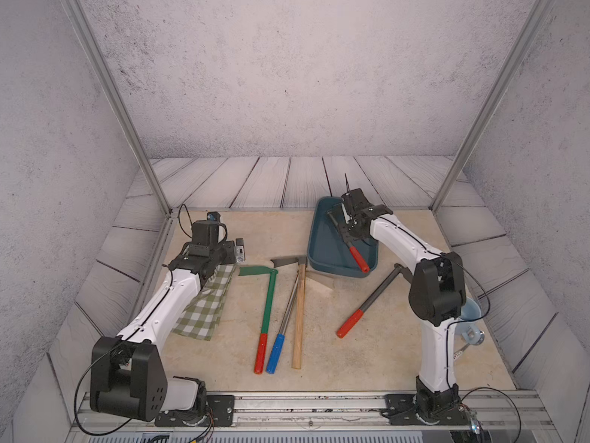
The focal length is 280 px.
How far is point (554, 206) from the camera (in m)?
0.714
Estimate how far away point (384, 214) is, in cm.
70.8
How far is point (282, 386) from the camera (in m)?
0.792
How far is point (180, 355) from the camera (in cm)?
85.0
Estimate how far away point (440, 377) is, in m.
0.626
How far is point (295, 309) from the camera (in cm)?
92.1
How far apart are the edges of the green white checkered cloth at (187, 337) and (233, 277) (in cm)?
23.6
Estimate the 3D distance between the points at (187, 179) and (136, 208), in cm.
23.0
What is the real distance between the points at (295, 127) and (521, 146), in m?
0.676
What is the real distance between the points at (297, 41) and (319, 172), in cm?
46.5
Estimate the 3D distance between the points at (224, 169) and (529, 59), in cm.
100.4
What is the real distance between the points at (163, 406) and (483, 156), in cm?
114.7
